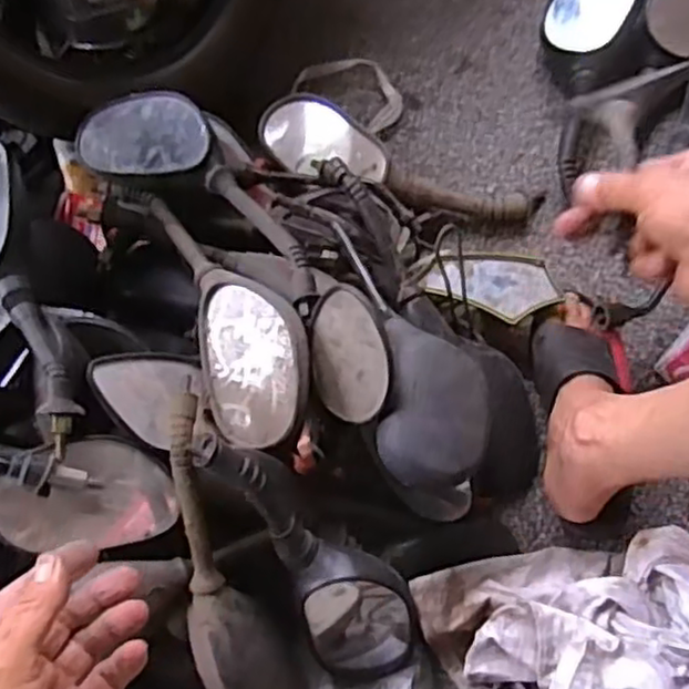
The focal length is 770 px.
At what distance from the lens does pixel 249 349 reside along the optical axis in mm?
629

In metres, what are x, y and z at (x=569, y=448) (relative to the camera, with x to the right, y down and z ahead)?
(0.185, 0.085, 0.617)

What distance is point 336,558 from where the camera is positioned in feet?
1.98

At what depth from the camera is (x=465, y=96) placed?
0.85 m

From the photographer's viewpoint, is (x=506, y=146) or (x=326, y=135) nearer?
(x=506, y=146)

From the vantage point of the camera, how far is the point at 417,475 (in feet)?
1.91

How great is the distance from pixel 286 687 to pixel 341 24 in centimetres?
68.9

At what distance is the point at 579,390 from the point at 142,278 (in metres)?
0.41

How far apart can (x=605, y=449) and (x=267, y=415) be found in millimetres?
269

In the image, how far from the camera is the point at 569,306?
28.66 inches

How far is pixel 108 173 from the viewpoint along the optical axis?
73.1 centimetres

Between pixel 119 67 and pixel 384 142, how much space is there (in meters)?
0.29

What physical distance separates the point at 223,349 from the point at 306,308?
0.254 ft

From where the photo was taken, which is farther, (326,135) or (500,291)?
(326,135)

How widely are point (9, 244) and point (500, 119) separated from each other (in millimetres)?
507

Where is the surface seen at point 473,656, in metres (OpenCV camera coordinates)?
(0.112, 0.270, 0.635)

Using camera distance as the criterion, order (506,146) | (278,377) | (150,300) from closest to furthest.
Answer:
(278,377)
(150,300)
(506,146)

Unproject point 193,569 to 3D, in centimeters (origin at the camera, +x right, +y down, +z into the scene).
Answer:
(-11.7, 17.5, 58.4)

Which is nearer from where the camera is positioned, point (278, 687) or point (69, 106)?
point (278, 687)

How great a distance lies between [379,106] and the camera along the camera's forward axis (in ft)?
2.78

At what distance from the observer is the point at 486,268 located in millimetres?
737

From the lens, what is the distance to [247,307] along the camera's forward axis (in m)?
0.63

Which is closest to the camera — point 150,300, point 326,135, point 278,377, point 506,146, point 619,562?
point 278,377
